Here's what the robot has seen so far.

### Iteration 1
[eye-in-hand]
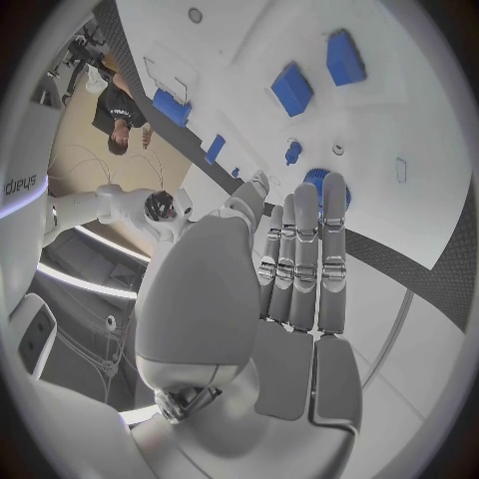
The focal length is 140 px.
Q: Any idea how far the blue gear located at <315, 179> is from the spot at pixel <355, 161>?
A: I get 45mm.
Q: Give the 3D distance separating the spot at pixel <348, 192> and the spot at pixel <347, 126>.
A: Around 65mm, point to point.

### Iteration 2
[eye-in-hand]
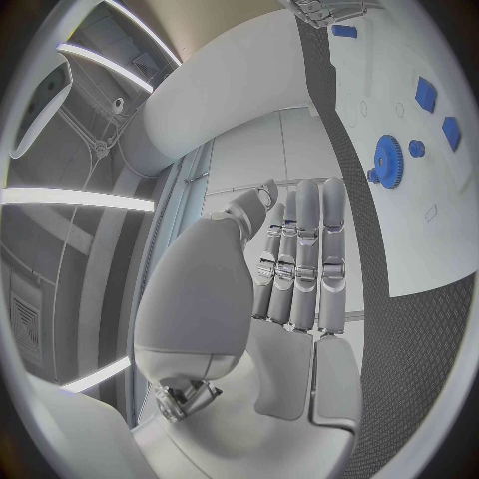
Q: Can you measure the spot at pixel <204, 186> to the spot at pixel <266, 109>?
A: I get 957mm.
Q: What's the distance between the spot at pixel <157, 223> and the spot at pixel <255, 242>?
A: The distance is about 1240mm.
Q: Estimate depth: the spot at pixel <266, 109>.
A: About 890mm.

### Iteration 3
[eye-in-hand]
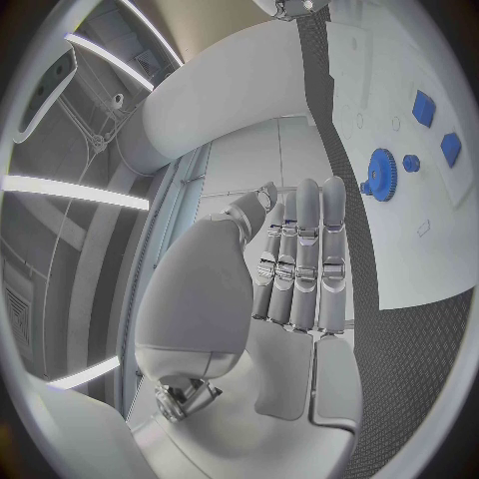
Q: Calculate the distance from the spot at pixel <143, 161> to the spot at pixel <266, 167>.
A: I get 1555mm.
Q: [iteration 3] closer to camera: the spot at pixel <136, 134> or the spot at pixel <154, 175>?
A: the spot at pixel <136, 134>
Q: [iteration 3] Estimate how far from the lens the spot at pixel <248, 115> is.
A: Around 934mm.
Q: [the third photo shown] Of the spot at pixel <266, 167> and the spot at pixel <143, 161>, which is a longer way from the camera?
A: The spot at pixel <143, 161>.
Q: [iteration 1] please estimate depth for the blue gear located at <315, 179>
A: It's 124mm away.
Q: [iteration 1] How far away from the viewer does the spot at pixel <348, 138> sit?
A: Roughly 72mm from the viewpoint.
